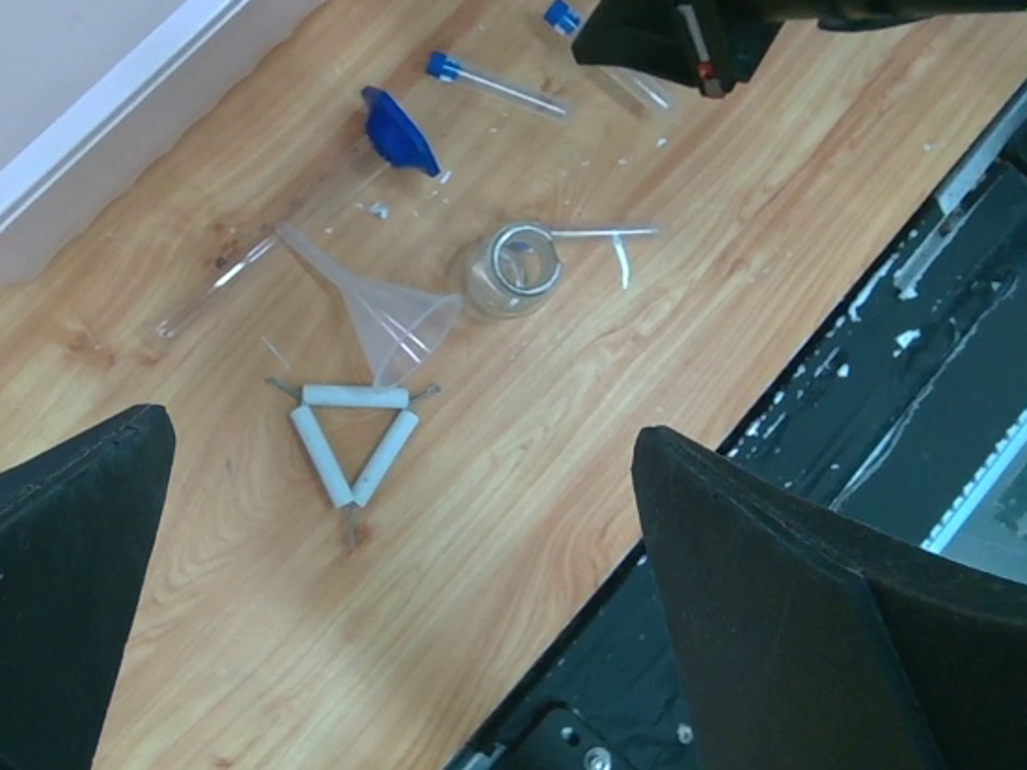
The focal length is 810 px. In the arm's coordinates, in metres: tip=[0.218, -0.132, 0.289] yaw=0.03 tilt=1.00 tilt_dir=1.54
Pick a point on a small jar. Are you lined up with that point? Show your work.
Small jar: pixel (511, 267)
Going straight down, the gripper lands at: (359, 430)
Error right in the picture ~ 0.070 m
Error up in the picture ~ 0.079 m
Picture right, in the arm's axes = (cos(yaw), sin(yaw)) = (cos(0.03), sin(0.03)) = (1.000, 0.030)
Picture up, in the arm's axes = (-sin(yaw), cos(yaw)) = (-0.030, 1.000)
Move = error right * picture right + error up * picture up = 0.070 * (1.000, 0.030) + 0.079 * (-0.030, 1.000) = (0.068, 0.081) m
New position = tip + move = (0.218, -0.132) + (0.068, 0.081) = (0.286, -0.051) m
Distance to move = sqrt(0.068**2 + 0.081**2) = 0.106 m
Lined up (within 0.02 m)? 0.106 >= 0.02, so no
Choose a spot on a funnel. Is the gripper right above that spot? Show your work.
Funnel: pixel (401, 317)
Going straight down, the gripper lands at: (359, 430)
Error right in the picture ~ 0.021 m
Error up in the picture ~ 0.058 m
Picture right, in the arm's axes = (cos(yaw), sin(yaw)) = (cos(0.03), sin(0.03)) = (1.000, 0.030)
Picture up, in the arm's axes = (-sin(yaw), cos(yaw)) = (-0.030, 1.000)
Move = error right * picture right + error up * picture up = 0.021 * (1.000, 0.030) + 0.058 * (-0.030, 1.000) = (0.019, 0.059) m
New position = tip + move = (0.218, -0.132) + (0.019, 0.059) = (0.237, -0.073) m
Distance to move = sqrt(0.019**2 + 0.059**2) = 0.062 m
Lined up (within 0.02 m)? 0.062 >= 0.02, so no
